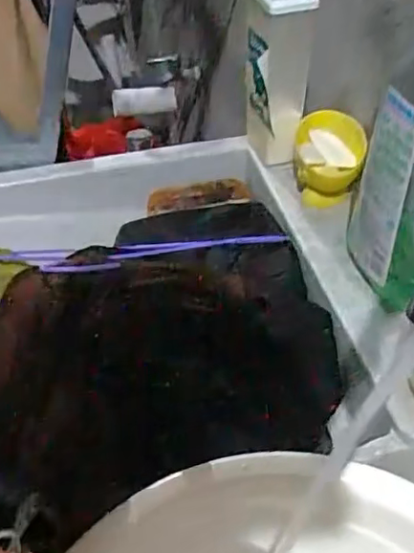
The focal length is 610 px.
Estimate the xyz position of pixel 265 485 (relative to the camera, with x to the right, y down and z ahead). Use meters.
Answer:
(0.042, 0.149, 0.427)

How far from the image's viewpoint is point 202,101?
1443 millimetres

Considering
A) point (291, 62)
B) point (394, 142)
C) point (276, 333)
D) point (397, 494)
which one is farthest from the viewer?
point (291, 62)

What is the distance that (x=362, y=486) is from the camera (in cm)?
40.6

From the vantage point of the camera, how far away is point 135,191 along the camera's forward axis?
70.3cm

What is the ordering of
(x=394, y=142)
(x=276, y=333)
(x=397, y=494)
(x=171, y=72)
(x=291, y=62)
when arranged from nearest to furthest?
(x=397, y=494), (x=394, y=142), (x=276, y=333), (x=291, y=62), (x=171, y=72)

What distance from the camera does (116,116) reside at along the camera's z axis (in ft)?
6.22

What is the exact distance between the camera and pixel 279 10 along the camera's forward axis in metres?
0.56

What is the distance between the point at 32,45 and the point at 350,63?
347 mm

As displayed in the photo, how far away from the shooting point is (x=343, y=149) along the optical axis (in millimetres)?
641

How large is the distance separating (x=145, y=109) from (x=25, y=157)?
113.1 cm

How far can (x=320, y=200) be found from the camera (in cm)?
63.1

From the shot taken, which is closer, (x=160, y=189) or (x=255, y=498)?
(x=255, y=498)

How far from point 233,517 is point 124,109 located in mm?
1583

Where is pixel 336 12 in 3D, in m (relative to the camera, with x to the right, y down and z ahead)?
(0.123, -0.249, 0.589)

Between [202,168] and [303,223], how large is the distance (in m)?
0.17

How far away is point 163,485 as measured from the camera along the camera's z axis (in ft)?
1.37

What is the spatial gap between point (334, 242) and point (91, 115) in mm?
1669

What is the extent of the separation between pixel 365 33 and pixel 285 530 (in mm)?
462

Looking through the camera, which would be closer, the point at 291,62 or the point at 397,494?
the point at 397,494

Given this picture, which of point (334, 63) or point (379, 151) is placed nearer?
point (379, 151)

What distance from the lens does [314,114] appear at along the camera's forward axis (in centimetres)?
64.7

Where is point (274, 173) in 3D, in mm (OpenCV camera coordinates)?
(76, -114, 682)
